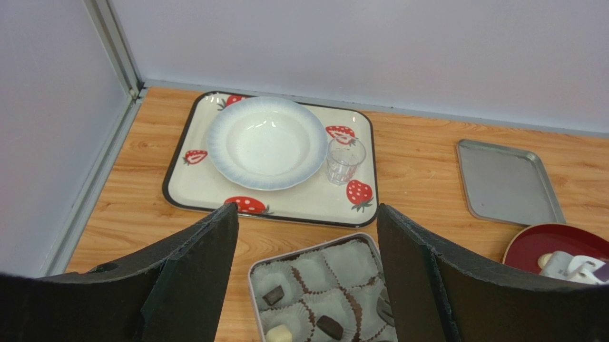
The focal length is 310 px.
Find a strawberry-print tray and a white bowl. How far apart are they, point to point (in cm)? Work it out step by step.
Strawberry-print tray: at (318, 202), depth ≈ 52.7 cm
White bowl: at (267, 144), depth ≈ 56.4 cm
Difference in the image plane ≈ 13.7 cm
Depth difference = 56.4 - 52.7 = 3.7 cm
Straight-line distance = √(difference in the image plane² + depth difference²) = √(13.7² + 3.7²) = 14.2 cm
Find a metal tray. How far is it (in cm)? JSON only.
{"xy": [510, 194], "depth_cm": 59.5}
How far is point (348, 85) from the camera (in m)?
0.659
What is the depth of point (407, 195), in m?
0.563
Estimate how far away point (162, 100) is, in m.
0.616
